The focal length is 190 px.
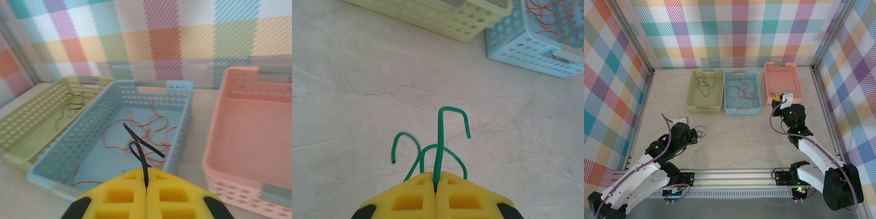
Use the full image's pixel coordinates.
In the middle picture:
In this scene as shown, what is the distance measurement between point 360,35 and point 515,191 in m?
0.292

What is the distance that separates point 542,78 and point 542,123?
0.088m

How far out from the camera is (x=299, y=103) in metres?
0.184

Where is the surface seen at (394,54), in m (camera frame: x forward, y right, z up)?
(0.240, -0.055, 0.069)

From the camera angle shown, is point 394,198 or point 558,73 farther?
point 558,73

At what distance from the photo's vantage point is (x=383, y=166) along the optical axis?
20.4cm

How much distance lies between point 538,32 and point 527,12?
45mm

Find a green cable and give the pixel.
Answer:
(439, 134)

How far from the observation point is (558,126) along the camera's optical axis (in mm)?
347

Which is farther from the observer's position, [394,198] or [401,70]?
[401,70]

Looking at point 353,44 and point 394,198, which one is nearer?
point 394,198

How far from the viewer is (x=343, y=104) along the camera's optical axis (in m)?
0.201

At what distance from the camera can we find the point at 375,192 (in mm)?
195

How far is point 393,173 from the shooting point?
8.16 inches

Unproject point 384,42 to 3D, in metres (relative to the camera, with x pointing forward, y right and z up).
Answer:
(0.238, -0.067, 0.084)

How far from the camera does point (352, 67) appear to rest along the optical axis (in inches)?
8.43

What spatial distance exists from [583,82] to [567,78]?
56mm

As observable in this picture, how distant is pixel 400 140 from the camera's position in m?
0.219
